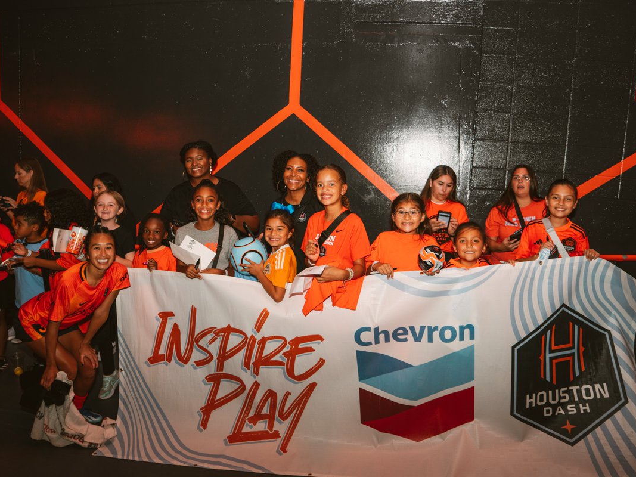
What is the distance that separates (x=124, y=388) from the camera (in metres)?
3.72

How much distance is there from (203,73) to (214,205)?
2409 mm

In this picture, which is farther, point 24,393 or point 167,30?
point 167,30

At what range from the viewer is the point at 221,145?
5.95 meters

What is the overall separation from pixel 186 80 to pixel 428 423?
4468 millimetres

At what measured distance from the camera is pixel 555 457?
3.18 m

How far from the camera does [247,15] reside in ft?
18.7

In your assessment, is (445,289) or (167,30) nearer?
(445,289)

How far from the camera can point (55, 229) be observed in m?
4.14

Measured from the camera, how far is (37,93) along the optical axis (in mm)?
6431

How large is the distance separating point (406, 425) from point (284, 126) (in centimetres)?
356

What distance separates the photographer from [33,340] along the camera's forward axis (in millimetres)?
3844

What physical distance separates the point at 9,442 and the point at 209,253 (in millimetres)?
1939

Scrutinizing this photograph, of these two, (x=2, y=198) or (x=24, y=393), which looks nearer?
(x=24, y=393)

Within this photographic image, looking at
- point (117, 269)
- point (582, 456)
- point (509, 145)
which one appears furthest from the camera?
point (509, 145)

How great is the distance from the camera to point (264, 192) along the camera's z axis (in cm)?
597

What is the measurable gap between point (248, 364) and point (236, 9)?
13.1 feet

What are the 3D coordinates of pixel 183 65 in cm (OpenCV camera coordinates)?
(-148, -191, 590)

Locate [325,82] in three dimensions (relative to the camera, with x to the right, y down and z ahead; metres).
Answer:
(0.08, -1.65, 5.62)

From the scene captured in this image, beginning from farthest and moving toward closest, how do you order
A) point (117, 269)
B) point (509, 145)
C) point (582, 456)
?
point (509, 145), point (117, 269), point (582, 456)

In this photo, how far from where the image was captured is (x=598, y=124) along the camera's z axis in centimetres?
523

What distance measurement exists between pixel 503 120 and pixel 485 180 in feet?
2.04

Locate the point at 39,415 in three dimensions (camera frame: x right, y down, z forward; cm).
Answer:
(-193, 123, 372)
